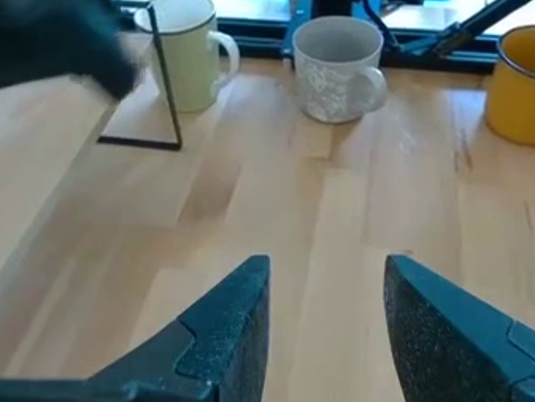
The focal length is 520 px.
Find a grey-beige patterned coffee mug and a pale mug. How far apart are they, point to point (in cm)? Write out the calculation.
Grey-beige patterned coffee mug: pixel (342, 91), depth ≈ 59.2 cm
Pale mug: pixel (186, 11), depth ≈ 59.7 cm
Offset across the image ≈ 20.3 cm
Depth offset = 59.7 - 59.2 = 0.5 cm
Distance = √(offset across the image² + depth offset²) = √(20.3² + 0.5²) = 20.3 cm
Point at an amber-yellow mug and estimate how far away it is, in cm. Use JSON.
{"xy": [529, 118], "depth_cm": 57.0}
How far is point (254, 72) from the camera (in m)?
0.722
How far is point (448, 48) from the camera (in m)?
0.684
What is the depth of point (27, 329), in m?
0.458
